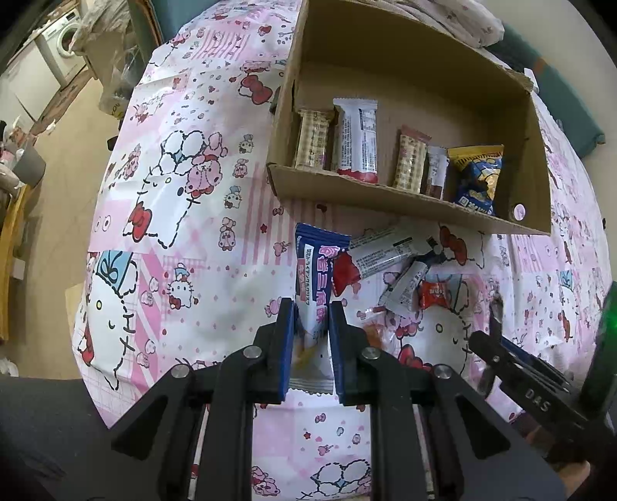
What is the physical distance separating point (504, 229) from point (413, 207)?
0.370 feet

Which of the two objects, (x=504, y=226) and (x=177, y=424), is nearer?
(x=177, y=424)

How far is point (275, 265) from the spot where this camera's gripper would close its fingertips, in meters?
0.071

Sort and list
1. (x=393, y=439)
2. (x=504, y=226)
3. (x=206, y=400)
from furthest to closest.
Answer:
(x=504, y=226) → (x=206, y=400) → (x=393, y=439)

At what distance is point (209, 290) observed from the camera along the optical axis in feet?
0.583

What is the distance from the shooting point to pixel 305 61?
0.206 metres

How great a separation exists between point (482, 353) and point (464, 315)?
0.216ft

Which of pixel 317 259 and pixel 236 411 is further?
pixel 317 259

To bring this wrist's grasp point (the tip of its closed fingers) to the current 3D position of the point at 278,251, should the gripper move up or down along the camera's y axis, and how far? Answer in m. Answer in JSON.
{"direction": "up", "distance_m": 0.031}

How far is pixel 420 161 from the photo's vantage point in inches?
8.62

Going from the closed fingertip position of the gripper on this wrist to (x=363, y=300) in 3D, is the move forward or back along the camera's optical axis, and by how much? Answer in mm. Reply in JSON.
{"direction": "forward", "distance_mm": 66}

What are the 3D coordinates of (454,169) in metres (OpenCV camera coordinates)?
(0.163, -0.088, 0.223)

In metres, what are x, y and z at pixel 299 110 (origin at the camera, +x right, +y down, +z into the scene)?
(-0.010, -0.137, 0.211)

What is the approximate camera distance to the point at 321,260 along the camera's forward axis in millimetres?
115

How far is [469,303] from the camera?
0.208 metres

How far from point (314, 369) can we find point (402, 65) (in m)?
0.296

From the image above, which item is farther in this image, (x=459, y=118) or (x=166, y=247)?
(x=459, y=118)

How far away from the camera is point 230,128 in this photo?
0.749 ft

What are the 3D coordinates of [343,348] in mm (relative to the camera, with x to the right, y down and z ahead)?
(12, 37, 80)

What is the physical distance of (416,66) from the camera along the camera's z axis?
18.9 centimetres

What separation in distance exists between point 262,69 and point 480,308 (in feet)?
1.340

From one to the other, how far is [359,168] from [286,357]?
0.165m

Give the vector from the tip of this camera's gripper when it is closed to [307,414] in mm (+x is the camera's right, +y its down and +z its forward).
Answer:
(-2, 98, 24)

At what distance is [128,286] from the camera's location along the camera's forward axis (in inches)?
6.54

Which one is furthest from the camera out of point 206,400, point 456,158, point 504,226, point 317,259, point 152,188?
point 456,158

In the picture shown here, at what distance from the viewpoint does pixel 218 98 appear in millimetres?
238

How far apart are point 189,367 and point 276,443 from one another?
14.1 cm
